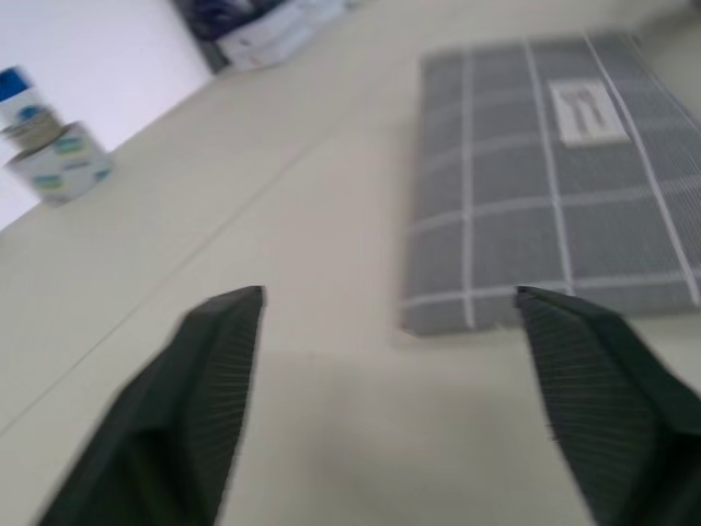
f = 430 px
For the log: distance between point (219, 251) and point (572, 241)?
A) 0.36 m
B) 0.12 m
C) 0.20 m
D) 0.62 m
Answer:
C
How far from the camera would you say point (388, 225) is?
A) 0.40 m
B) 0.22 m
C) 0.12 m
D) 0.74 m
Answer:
B
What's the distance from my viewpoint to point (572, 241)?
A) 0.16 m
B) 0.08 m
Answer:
A
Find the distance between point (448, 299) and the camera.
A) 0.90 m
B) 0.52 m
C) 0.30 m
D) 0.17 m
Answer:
D
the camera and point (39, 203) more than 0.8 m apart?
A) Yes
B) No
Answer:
B
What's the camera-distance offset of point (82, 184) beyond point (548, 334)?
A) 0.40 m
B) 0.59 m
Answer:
A
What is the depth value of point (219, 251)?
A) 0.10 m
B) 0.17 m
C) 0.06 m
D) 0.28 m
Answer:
D
